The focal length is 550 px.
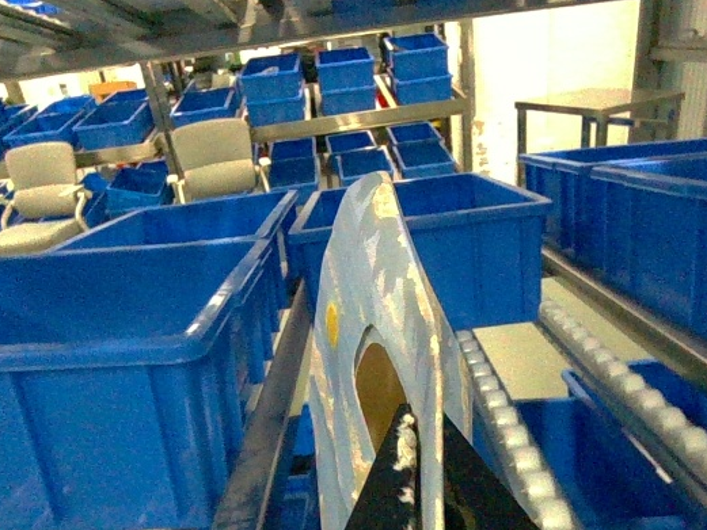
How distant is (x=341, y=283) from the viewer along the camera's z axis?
139 millimetres

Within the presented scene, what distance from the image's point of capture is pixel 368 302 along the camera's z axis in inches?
4.52

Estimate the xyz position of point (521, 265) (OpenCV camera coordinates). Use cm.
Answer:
(23.1, 0.0, 74.3)

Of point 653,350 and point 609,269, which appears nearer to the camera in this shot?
point 653,350

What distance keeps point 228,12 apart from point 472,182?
1.750 ft

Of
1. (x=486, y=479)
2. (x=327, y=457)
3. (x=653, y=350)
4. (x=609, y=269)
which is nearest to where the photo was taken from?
(x=486, y=479)

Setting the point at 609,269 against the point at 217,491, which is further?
the point at 609,269

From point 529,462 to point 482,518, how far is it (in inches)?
17.51

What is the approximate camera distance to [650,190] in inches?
25.58

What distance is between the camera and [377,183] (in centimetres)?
11.9

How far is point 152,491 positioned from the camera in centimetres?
42.9

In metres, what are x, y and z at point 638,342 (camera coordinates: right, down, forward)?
(0.365, 0.099, 0.682)

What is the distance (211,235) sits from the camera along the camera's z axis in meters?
1.130

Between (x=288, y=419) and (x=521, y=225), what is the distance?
0.398m

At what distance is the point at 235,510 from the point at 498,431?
0.848 feet

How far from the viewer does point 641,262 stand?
2.301ft

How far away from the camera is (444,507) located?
0.253 feet

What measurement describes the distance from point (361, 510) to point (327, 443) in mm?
95

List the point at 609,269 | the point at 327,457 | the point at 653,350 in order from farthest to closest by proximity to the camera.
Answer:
the point at 609,269
the point at 653,350
the point at 327,457

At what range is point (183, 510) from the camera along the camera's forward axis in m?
0.432

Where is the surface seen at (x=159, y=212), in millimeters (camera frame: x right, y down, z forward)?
(-397, -109, 1137)

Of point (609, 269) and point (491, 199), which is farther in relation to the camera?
point (491, 199)

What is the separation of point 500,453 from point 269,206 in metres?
0.743
